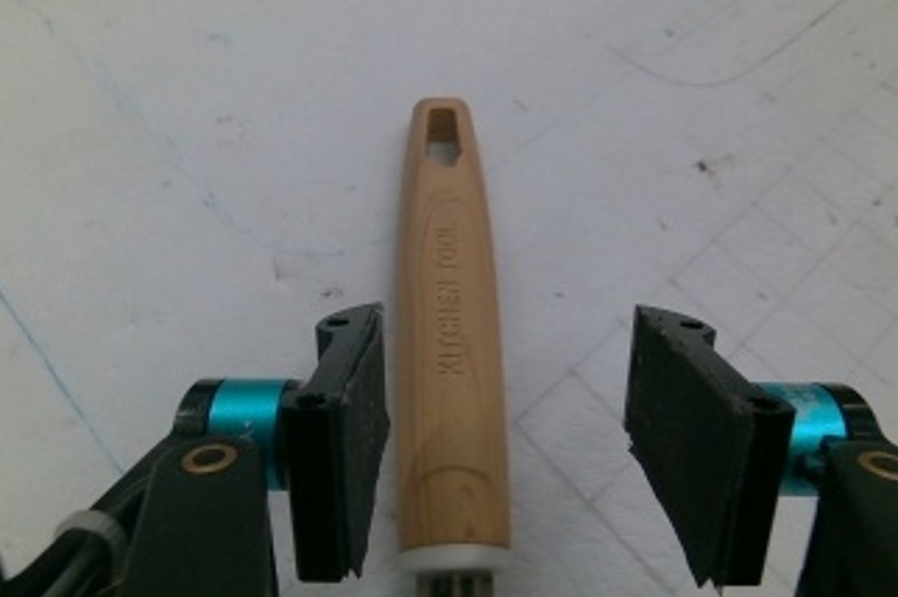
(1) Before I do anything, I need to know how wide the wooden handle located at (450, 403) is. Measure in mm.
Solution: around 22 mm
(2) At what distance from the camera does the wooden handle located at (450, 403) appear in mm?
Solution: around 120 mm
